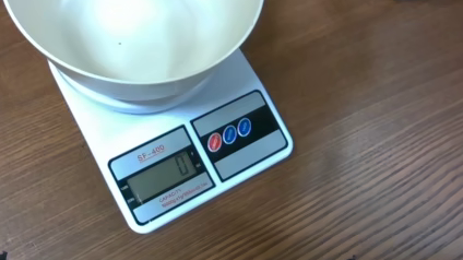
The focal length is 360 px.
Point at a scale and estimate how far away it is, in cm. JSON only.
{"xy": [179, 146], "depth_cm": 27.9}
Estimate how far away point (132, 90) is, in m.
0.211
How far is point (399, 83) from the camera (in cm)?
34.6
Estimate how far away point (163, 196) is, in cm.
27.0
